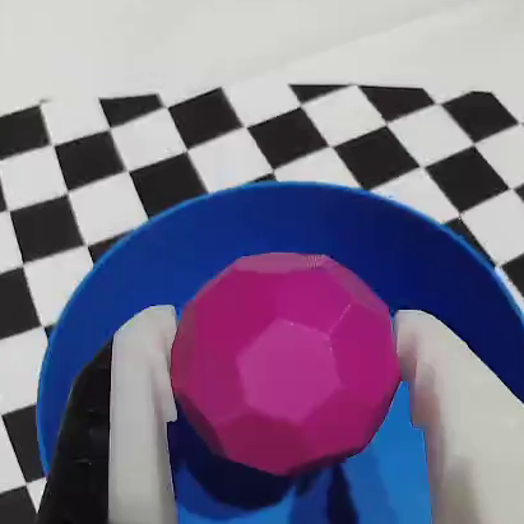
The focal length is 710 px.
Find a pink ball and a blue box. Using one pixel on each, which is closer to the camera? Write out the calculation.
Pink ball: pixel (284, 362), depth ≈ 10.0 cm
Blue box: pixel (253, 236), depth ≈ 16.8 cm
Compare the depths: 10.0 < 16.8
Closer: pink ball
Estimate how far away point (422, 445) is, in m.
0.158
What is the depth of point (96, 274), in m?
0.141
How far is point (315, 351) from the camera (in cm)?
10.1
